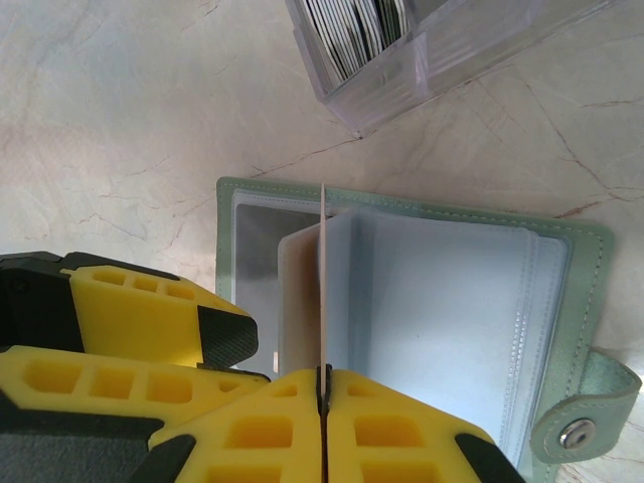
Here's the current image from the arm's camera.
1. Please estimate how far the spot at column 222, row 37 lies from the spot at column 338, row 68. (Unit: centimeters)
10.9cm
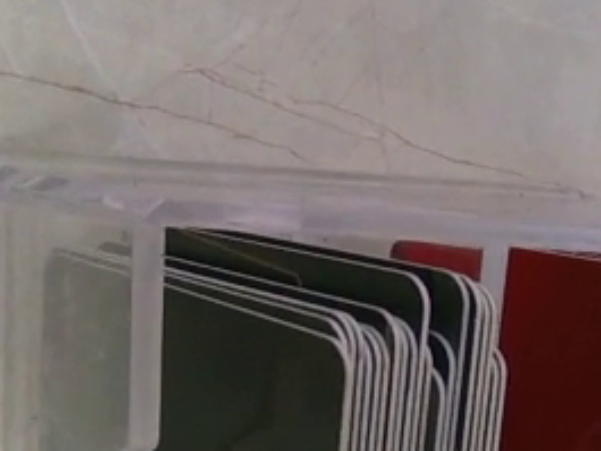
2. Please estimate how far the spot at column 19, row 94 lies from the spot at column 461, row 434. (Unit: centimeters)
7.6cm
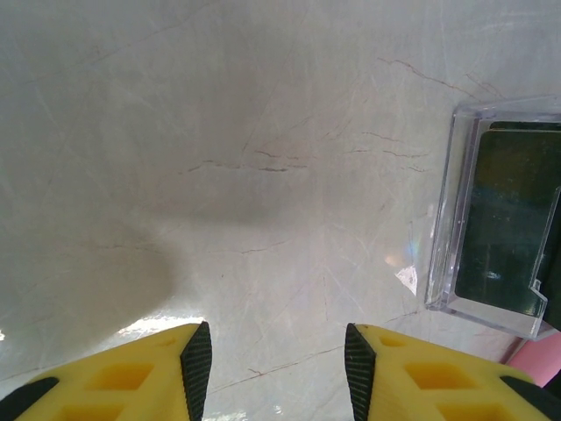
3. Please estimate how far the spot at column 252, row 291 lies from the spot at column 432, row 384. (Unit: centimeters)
6.3cm
